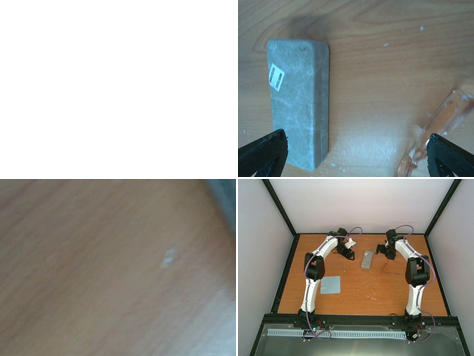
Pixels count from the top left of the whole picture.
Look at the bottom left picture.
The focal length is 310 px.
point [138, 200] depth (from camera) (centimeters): 15
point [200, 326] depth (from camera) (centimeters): 16
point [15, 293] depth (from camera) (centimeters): 14
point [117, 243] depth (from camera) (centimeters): 15
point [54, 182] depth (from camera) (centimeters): 15
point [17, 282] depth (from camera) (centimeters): 14
